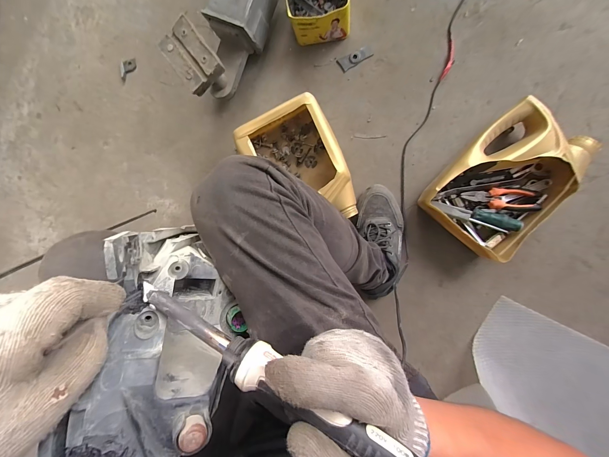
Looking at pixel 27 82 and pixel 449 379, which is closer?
pixel 449 379

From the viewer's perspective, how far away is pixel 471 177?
0.580 meters

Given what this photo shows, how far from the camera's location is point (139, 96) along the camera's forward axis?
729 mm

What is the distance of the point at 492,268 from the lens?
616 millimetres

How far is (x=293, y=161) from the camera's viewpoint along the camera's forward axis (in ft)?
2.185

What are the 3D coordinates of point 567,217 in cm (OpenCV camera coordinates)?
(63.1, -2.6, 62.5)

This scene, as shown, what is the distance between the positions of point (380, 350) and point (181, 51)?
61.8 cm

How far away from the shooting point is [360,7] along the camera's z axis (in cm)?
60.7

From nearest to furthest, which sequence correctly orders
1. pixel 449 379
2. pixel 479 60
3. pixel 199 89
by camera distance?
pixel 199 89, pixel 479 60, pixel 449 379

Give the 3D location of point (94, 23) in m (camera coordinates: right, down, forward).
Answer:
(-0.593, -0.578, 0.737)

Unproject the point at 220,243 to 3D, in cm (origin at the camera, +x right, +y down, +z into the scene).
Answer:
(-8.7, 1.6, 26.9)

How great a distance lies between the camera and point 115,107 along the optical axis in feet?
2.454

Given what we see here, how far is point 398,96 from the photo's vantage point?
618mm

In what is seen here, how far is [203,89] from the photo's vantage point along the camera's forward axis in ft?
1.737

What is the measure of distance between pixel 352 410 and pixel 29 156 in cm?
116.3

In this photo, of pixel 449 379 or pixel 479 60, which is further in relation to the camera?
pixel 449 379

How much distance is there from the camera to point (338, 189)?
57.5 centimetres

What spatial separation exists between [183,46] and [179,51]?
0.013 m

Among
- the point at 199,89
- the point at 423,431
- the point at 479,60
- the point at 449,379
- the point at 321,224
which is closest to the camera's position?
the point at 423,431

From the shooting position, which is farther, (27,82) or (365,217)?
(27,82)

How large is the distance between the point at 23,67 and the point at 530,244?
4.841ft

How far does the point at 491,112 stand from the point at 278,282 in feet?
2.064

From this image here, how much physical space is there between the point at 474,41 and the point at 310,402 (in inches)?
30.16
